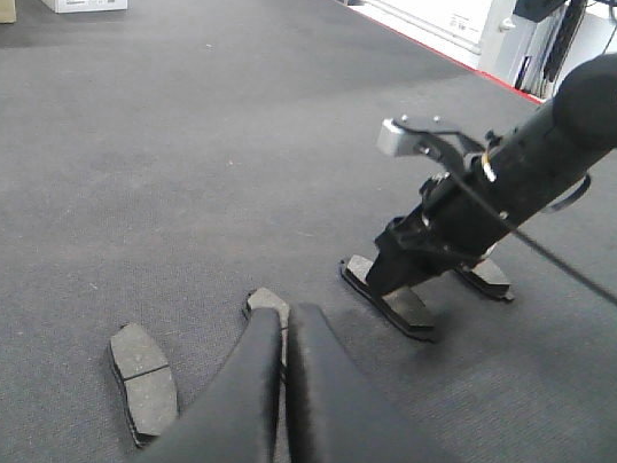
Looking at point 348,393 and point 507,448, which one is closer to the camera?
point 348,393

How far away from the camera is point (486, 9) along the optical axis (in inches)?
42.61

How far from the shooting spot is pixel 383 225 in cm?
61.2

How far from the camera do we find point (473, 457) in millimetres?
406

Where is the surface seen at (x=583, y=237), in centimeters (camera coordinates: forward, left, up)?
(65.9, -30.9, -0.6)

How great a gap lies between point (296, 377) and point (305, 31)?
112.8 centimetres

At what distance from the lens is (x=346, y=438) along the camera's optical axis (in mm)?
72

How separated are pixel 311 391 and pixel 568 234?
2.107 feet

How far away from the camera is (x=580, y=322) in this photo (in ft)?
1.767

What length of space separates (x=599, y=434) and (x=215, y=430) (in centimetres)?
45.0

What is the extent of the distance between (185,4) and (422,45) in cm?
51.0

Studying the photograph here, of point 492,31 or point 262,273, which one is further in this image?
point 492,31

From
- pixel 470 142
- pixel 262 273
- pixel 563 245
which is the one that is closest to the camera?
pixel 470 142

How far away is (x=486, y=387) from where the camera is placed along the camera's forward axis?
18.02 inches

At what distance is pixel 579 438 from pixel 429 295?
16.0 centimetres

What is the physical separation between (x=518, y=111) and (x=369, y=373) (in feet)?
2.164

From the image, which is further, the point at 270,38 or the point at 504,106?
the point at 270,38

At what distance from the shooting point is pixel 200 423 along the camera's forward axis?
0.248 feet

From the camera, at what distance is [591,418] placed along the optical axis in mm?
452

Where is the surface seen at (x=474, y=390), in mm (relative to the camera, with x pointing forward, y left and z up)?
(453, -128, -122)

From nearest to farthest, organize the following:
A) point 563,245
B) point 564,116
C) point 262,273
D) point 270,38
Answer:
1. point 564,116
2. point 262,273
3. point 563,245
4. point 270,38

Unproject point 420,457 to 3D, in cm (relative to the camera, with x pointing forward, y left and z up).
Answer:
(6.9, -1.3, -2.6)

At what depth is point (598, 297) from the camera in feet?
1.878
